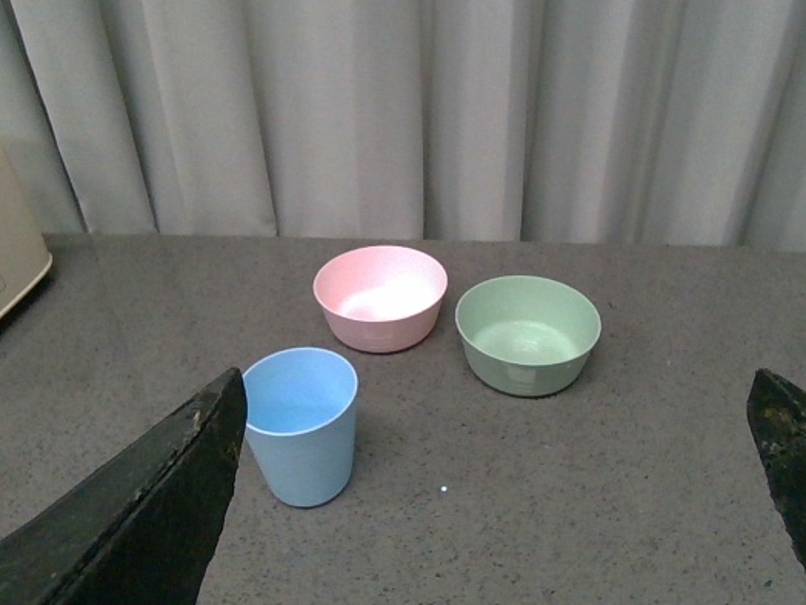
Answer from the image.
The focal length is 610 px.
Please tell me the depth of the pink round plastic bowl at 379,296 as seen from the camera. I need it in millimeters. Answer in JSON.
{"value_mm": 601}
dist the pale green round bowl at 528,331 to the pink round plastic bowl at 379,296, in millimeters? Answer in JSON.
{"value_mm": 150}
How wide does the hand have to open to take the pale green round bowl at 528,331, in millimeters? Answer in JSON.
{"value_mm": 114}
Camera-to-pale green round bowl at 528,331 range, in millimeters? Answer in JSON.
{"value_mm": 550}
